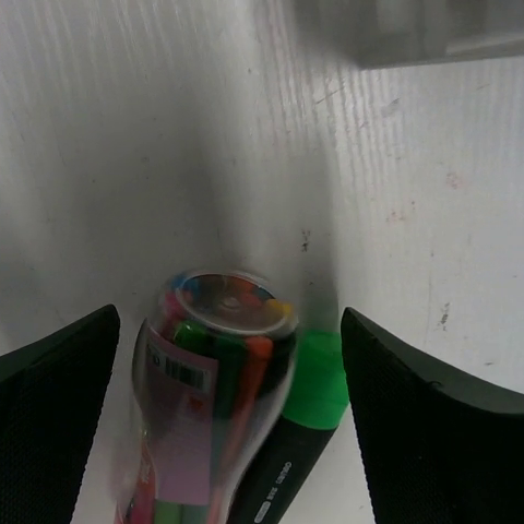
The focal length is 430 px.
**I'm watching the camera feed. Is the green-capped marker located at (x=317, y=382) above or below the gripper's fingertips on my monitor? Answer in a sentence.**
In the photo, the green-capped marker located at (x=317, y=382) is below the gripper's fingertips.

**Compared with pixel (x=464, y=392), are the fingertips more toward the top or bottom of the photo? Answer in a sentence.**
The fingertips are nearer the top of the photo than pixel (x=464, y=392).

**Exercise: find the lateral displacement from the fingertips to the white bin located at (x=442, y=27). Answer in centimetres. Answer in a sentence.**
The horizontal offset in the image from the tool tip to the white bin located at (x=442, y=27) is 6.1cm right.

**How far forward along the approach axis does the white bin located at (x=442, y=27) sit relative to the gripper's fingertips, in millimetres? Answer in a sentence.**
Moving straight along its axis, the tool tip reaches the level of the white bin located at (x=442, y=27) after 45mm.

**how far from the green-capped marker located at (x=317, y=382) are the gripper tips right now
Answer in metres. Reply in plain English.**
Straight-line range from the fingertips to the green-capped marker located at (x=317, y=382): 0.039m.

